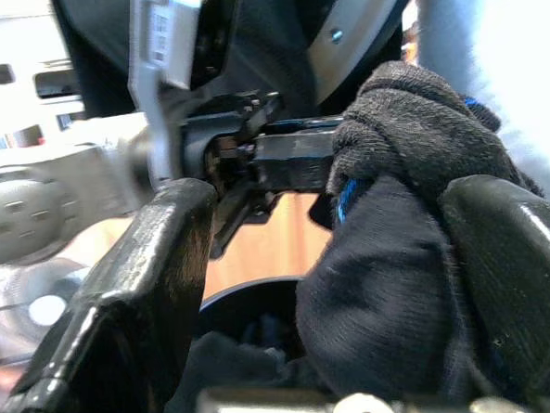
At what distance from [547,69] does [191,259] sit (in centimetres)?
19.2

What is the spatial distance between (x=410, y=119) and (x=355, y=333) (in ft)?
0.20

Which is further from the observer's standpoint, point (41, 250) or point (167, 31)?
point (41, 250)

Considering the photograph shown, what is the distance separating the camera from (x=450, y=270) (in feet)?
0.29

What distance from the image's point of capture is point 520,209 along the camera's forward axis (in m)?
0.07

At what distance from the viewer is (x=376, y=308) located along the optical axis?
0.294 feet

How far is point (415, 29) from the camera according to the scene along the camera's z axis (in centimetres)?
28.0

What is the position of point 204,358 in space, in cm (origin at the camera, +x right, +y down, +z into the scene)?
(-5.2, 11.2, 27.8)

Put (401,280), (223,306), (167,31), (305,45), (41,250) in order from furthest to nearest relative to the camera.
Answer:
1. (223,306)
2. (305,45)
3. (41,250)
4. (167,31)
5. (401,280)

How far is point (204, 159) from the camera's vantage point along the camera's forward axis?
6.23 inches

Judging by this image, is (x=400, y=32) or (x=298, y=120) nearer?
(x=298, y=120)

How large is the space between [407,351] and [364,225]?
3.4cm

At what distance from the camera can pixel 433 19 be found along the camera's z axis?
0.844 feet

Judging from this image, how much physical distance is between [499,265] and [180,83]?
12.2 centimetres

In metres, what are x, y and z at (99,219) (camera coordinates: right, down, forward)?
(-0.099, 0.007, 0.212)

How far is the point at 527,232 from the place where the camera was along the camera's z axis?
0.07 metres

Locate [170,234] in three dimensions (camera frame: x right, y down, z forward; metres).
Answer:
(-0.019, 0.005, 0.067)

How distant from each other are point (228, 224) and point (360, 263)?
8.3 centimetres

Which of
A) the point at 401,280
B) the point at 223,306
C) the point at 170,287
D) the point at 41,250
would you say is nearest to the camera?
the point at 170,287

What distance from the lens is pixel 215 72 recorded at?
0.512 feet

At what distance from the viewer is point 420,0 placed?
0.27m

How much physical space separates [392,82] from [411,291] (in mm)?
66

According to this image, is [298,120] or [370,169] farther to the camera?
[298,120]
